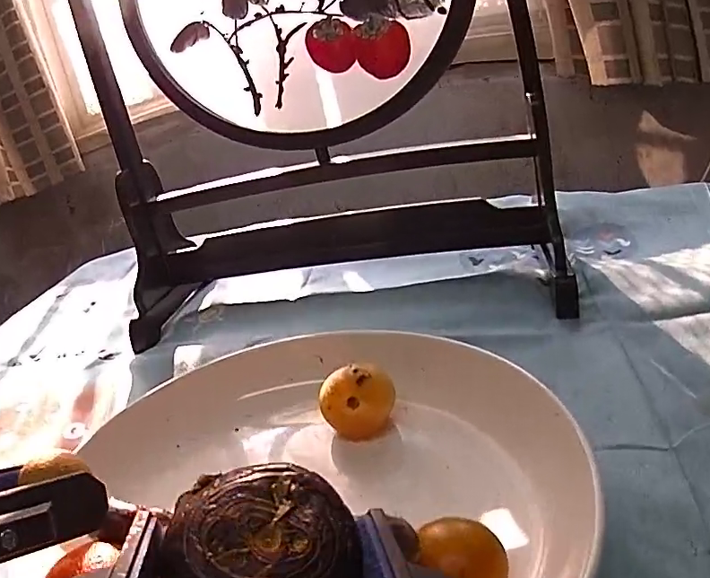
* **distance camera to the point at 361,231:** 45.1 centimetres.
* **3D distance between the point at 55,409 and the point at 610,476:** 36.7 centimetres.
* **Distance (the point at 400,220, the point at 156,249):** 22.0 centimetres.
